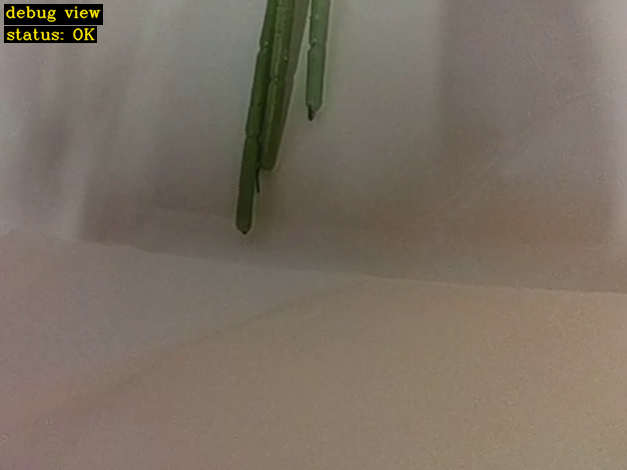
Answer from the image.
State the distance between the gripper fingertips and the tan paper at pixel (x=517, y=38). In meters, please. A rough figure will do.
0.12m.
